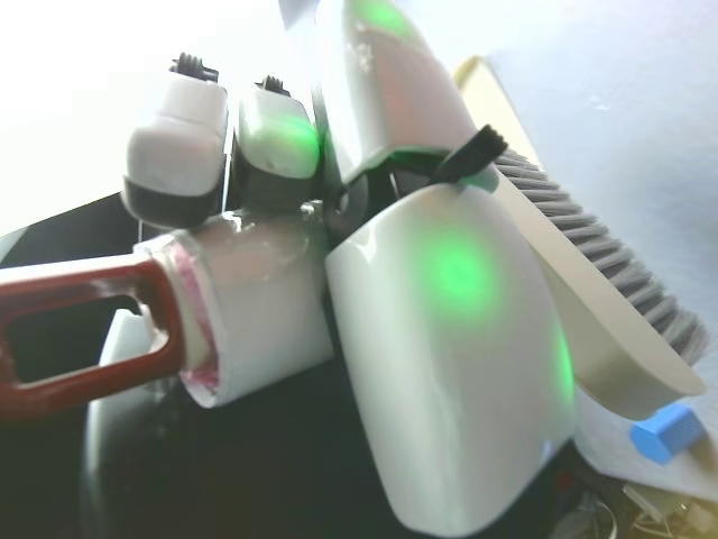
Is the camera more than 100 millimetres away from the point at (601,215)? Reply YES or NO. YES
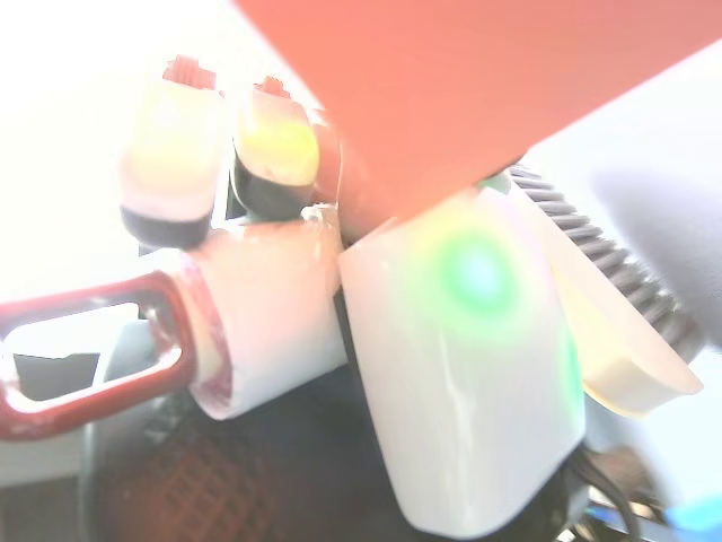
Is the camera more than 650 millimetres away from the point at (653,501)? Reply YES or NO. NO
